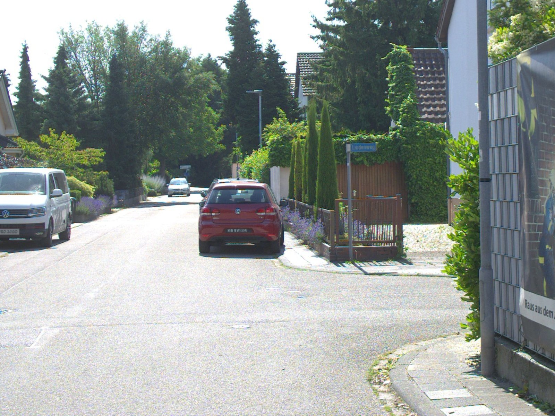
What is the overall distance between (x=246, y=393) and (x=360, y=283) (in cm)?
924

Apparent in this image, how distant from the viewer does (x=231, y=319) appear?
13.1 metres

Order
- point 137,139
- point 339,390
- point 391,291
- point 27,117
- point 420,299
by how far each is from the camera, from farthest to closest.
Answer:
point 137,139
point 27,117
point 391,291
point 420,299
point 339,390

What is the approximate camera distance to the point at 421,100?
3677 centimetres

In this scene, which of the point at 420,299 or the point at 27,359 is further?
the point at 420,299

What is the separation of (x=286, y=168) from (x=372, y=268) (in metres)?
18.9

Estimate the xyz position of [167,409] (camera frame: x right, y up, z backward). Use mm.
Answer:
(-748, -1357, -8038)

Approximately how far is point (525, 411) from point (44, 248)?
2136 cm

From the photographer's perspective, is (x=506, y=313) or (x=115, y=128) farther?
(x=115, y=128)

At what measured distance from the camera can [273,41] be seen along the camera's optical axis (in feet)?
250

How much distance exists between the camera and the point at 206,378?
9.20 metres

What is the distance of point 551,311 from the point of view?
763 centimetres

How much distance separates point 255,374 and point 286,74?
66494 mm

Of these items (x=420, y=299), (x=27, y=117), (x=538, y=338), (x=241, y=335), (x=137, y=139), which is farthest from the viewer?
(x=137, y=139)

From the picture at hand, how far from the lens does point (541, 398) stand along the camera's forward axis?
788cm

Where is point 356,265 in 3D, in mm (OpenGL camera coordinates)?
(1392, -1004, -21013)

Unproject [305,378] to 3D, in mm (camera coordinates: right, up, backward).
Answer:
(217, -1315, -9246)

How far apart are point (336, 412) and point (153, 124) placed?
67066 mm

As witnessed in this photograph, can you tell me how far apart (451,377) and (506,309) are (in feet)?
2.16

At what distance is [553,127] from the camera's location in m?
7.60

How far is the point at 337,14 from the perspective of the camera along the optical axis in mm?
65112

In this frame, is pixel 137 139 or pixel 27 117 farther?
pixel 137 139

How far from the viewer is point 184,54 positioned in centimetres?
7423
